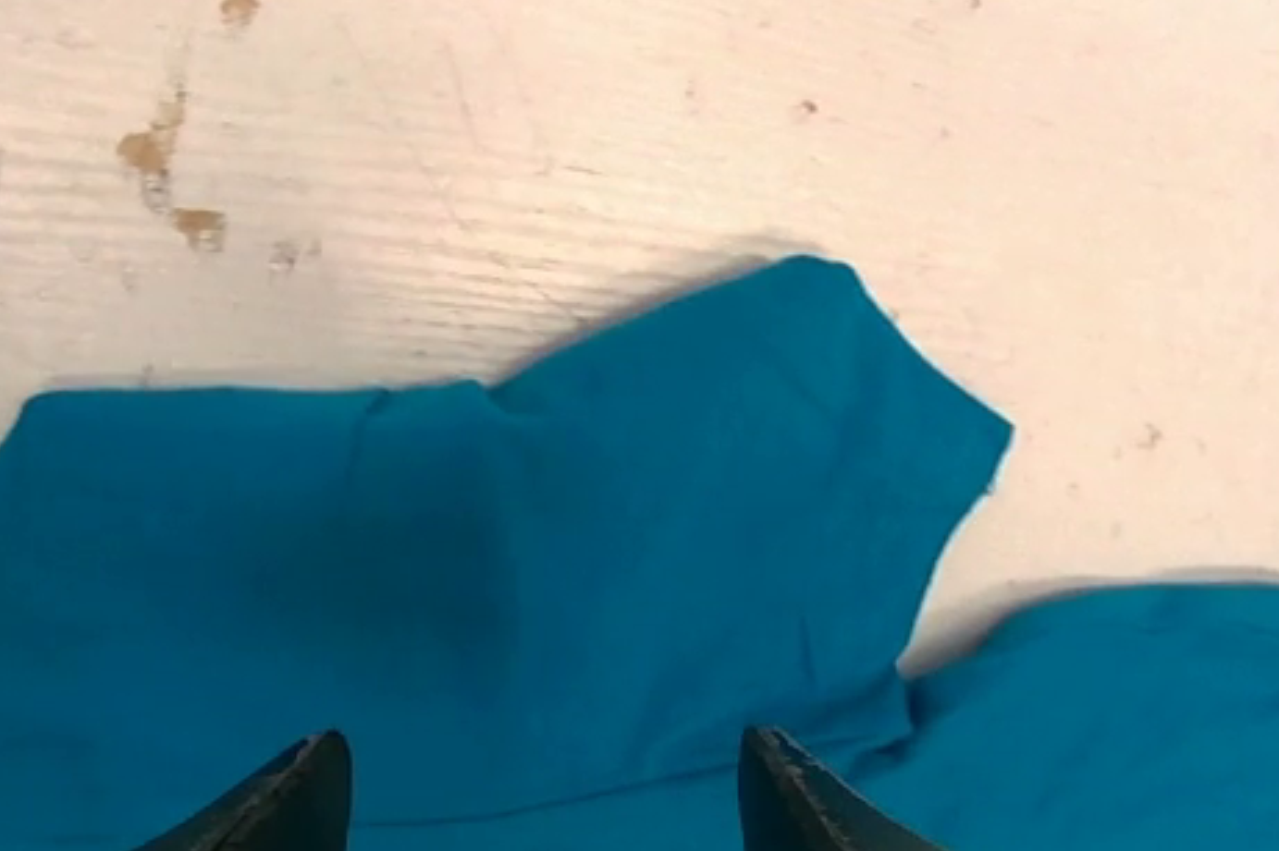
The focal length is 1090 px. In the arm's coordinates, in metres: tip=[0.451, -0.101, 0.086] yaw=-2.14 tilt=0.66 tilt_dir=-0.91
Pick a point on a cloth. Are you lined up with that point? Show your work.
Cloth: at (542, 586)
Where the gripper would land, going straight down: (473, 614)
Offset right in the image ≈ 0.013 m
Offset up in the image ≈ 0.005 m
Image right, in the arm's axes = (cos(yaw), sin(yaw)) = (cos(-2.14), sin(-2.14)) = (-0.539, -0.842)
Image up, in the arm's axes = (-sin(yaw), cos(yaw)) = (0.842, -0.539)
Move = offset right × image right + offset up × image up = 0.013 × (-0.539, -0.842) + 0.005 × (0.842, -0.539) = (-0.003, -0.014) m
Target = tip + move = (0.451, -0.101) + (-0.003, -0.014) = (0.448, -0.115) m
Length of the move = √((-0.003)² + (-0.014)²) = 0.014 m
Lined up (within 0.02 m)? 0.014 < 0.02, so yes
